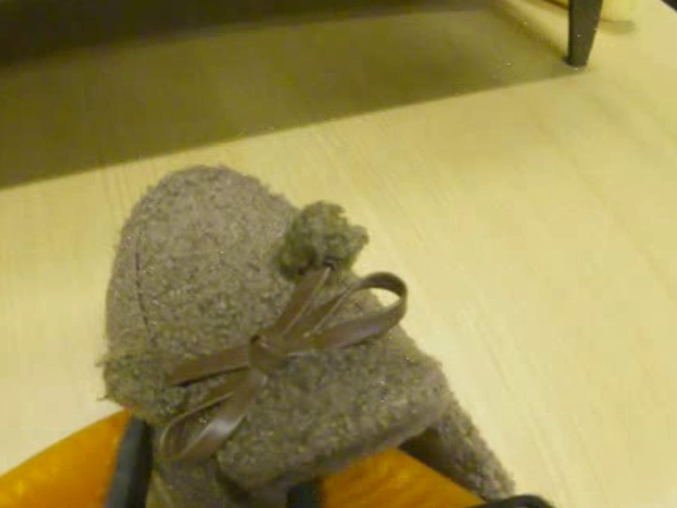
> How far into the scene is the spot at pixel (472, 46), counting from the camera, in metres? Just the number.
0.341
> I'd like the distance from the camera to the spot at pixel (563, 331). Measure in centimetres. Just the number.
22.6
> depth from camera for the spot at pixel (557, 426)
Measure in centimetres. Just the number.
19.9
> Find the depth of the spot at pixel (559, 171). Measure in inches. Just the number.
11.2
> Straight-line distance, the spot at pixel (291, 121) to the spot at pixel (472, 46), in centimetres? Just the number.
17.4
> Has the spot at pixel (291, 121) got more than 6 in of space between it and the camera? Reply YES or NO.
YES.
